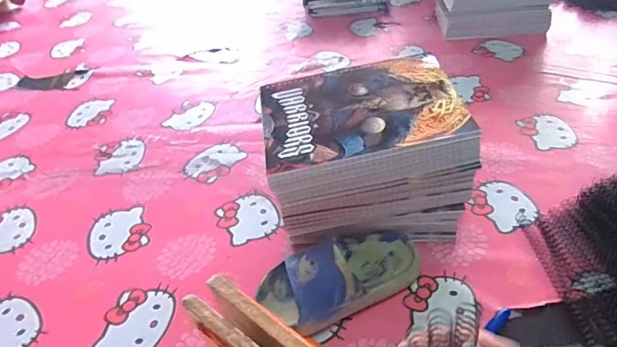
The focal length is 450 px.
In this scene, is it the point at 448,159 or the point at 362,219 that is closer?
the point at 448,159

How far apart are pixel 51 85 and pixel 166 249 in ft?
1.753

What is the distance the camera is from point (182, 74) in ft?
2.917

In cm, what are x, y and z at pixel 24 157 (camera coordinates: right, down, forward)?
(-42.9, -2.6, 75.7)

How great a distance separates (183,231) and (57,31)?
0.780m

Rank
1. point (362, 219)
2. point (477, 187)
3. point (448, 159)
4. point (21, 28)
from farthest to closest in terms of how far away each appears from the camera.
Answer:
point (21, 28)
point (477, 187)
point (362, 219)
point (448, 159)

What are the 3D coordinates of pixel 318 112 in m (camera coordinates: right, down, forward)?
(0.012, -0.063, 0.464)

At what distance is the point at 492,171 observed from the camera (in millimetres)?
588

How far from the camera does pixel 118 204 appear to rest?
0.654 meters

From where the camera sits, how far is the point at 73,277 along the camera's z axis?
57.8 centimetres

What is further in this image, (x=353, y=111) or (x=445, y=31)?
(x=445, y=31)

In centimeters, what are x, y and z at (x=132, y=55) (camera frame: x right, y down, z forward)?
(-36.1, -24.7, 98.7)

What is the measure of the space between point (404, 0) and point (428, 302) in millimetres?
776

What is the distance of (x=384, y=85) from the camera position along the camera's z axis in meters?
0.475

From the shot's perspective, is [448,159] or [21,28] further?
[21,28]

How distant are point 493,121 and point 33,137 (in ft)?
2.429

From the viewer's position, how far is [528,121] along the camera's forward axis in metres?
0.644

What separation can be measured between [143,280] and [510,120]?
540mm

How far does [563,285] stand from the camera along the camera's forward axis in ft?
1.481

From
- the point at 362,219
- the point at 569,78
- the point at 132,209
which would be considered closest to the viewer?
the point at 362,219

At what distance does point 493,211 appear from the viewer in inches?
21.15

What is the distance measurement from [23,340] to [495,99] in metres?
0.686

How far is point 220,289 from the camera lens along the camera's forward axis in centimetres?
39.6
